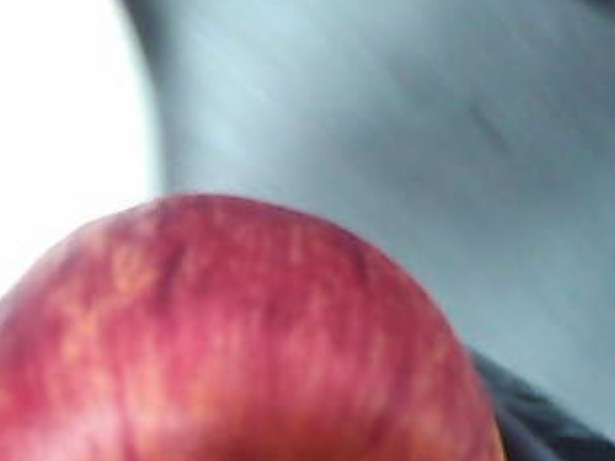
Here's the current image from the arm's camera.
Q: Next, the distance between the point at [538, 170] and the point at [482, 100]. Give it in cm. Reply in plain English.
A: 2.4 centimetres
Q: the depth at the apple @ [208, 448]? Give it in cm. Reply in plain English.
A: It's 8.1 centimetres away.
